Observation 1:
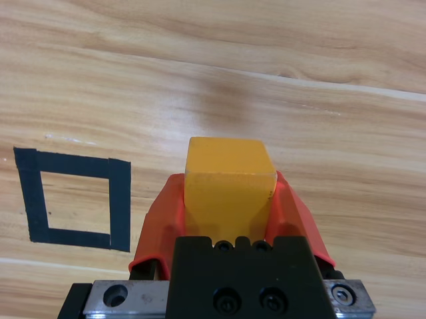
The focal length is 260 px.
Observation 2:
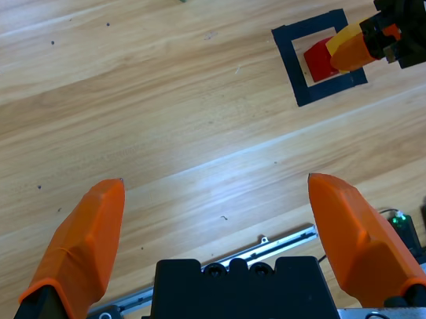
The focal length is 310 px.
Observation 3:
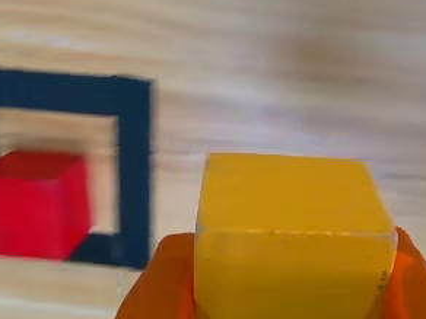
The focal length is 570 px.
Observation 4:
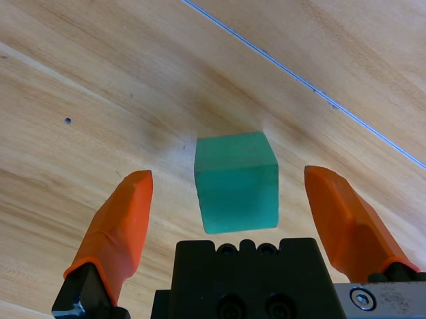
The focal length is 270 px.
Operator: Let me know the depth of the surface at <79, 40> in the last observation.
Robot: about 5.4 in
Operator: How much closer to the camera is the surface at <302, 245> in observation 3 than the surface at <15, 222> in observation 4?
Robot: 3.1 in
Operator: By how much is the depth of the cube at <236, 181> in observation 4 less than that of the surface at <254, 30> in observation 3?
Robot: 5.0 in
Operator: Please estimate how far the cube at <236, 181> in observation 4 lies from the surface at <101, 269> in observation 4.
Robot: about 2.8 in
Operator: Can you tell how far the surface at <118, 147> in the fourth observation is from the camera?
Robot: about 6.5 in
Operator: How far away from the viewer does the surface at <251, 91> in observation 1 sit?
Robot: about 8.0 in
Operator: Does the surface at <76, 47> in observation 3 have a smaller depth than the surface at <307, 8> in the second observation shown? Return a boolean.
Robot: true
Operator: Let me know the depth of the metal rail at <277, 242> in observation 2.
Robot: about 14.6 in
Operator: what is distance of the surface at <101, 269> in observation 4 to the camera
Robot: about 3.2 in
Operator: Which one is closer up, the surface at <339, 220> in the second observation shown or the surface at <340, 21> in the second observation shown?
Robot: the surface at <339, 220> in the second observation shown
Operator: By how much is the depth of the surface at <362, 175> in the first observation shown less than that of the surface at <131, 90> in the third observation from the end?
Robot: 5.2 in
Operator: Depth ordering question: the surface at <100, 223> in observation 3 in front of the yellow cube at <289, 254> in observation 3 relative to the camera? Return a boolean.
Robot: false
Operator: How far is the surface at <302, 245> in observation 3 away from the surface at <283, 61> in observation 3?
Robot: about 6.2 in
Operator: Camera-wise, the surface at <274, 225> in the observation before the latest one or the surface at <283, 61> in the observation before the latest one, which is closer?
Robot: the surface at <274, 225> in the observation before the latest one
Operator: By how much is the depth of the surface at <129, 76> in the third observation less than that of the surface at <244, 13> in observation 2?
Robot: 4.6 in
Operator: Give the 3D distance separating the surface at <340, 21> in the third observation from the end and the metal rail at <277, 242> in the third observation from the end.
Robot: about 11.6 in
